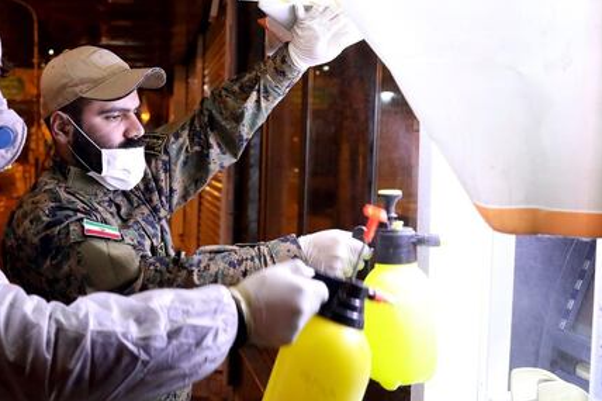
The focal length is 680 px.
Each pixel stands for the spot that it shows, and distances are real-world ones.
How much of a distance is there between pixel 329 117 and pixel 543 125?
8.90 ft

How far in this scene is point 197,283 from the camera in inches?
92.0

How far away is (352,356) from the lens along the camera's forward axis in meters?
1.50

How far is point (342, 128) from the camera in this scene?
3825 mm

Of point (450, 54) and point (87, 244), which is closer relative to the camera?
point (450, 54)

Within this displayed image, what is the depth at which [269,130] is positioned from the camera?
613 centimetres

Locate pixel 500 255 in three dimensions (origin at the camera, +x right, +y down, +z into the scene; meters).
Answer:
(0.56, 0.16, 2.08)

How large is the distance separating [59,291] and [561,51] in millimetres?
1716

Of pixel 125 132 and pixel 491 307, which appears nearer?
pixel 491 307

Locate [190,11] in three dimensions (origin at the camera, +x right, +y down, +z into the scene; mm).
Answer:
(-1477, -2515, 8983)

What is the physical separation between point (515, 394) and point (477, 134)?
974 mm

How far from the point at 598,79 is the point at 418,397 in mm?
1199

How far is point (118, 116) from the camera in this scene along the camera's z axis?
2.69 m

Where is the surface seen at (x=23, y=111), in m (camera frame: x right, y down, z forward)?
(-8.17, -2.61, 19.21)

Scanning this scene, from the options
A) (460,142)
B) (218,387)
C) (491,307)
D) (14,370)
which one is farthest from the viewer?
(218,387)

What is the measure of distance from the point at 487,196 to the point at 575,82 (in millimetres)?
268

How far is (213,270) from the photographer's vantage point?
2.39 metres

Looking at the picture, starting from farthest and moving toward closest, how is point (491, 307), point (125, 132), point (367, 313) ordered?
point (125, 132) > point (491, 307) > point (367, 313)

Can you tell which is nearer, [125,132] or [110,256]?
[110,256]

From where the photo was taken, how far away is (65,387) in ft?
4.12

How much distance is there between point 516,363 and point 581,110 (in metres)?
0.96

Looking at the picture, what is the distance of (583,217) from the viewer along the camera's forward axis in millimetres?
1370

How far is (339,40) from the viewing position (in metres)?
2.33
